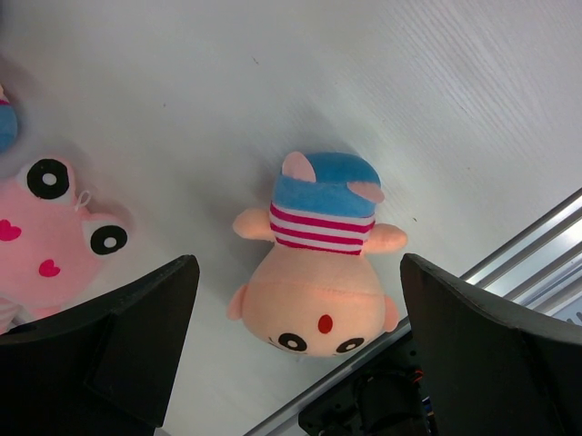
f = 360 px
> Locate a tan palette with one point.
tan palette not found
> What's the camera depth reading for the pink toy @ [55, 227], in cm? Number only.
27.1
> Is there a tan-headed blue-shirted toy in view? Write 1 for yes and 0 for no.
1
